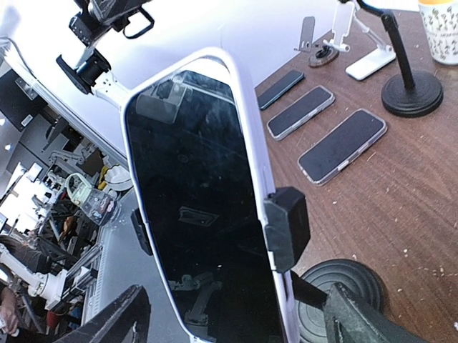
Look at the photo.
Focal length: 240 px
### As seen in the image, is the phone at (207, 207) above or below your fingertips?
above

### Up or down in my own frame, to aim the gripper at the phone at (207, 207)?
up

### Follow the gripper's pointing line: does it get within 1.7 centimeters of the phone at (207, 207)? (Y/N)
N

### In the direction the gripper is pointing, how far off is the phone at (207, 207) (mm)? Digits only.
26

